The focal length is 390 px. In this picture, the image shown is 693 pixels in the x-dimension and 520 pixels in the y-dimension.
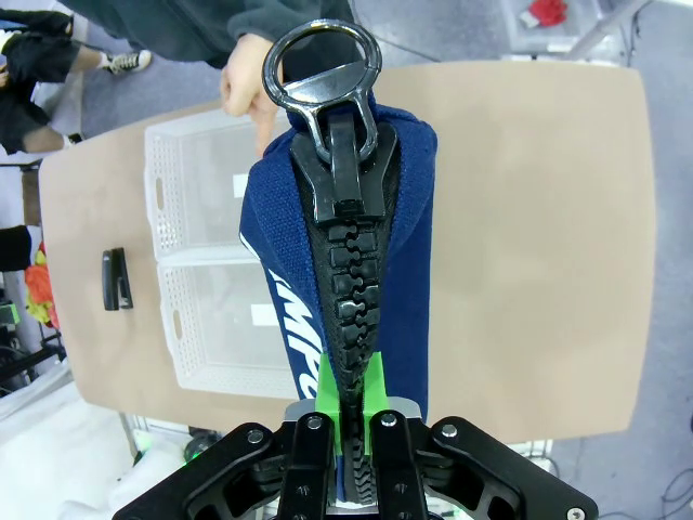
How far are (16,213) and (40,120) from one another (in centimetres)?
97.9

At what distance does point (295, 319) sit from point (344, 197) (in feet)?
0.194

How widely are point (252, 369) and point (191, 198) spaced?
12.00 inches

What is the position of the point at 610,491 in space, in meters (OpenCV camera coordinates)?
(1.251, 1.077, 1.378)

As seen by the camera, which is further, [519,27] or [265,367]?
[519,27]

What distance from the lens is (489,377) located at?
0.565 metres

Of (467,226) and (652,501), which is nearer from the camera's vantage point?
(467,226)

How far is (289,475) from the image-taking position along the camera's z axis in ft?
0.267

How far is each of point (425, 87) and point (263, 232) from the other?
471mm

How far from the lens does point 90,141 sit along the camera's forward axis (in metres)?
0.631

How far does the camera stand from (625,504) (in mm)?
1372

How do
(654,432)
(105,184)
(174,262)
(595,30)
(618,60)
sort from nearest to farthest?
(174,262) → (105,184) → (595,30) → (618,60) → (654,432)

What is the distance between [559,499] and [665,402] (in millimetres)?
1862

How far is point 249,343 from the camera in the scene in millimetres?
634

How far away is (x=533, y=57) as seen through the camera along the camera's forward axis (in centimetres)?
121.7

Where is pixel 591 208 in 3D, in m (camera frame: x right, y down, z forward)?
(0.346, -0.085, 0.488)

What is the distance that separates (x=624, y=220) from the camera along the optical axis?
1.572 feet

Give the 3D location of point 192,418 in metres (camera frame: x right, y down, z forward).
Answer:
(-0.316, 0.299, 0.699)

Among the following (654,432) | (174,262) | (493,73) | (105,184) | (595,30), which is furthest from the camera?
(654,432)

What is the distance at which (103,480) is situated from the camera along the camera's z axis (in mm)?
1553

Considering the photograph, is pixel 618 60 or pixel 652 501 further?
pixel 652 501

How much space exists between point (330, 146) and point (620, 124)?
0.555m

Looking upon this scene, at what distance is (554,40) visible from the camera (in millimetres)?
1175
